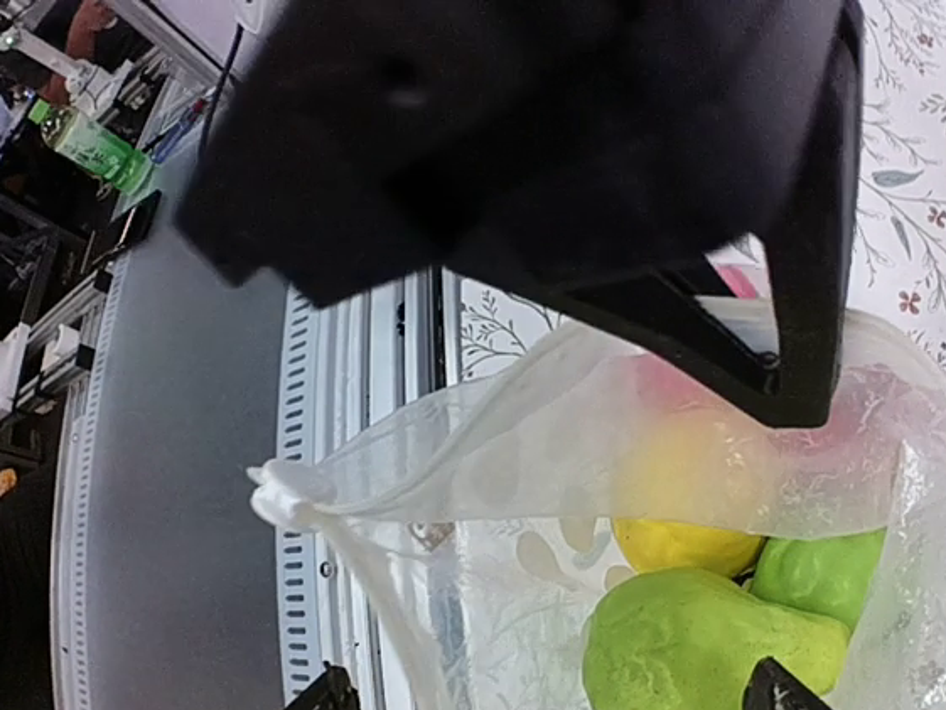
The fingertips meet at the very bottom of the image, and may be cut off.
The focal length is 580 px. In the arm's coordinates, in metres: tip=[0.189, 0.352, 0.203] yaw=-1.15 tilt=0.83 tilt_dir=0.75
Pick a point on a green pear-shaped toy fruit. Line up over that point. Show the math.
Green pear-shaped toy fruit: pixel (709, 663)
Spot straight below the gripper: (634, 649)
Offset right in the image ≈ 0.023 m
Offset up in the image ≈ -0.006 m
Image right, in the arm's axes = (cos(yaw), sin(yaw)) = (cos(-1.15), sin(-1.15)) = (0.408, -0.913)
Image up, in the arm's axes = (-sin(yaw), cos(yaw)) = (0.913, 0.408)
Move = offset right * image right + offset up * image up = 0.023 * (0.408, -0.913) + (-0.006) * (0.913, 0.408) = (0.004, -0.023) m
Target = tip + move = (0.189, 0.352) + (0.004, -0.023) = (0.193, 0.329) m
Distance to move = sqrt(0.004^2 + (-0.023)^2) = 0.023 m
Lined up before the move (within 0.02 m)? 0.023 >= 0.02, so no
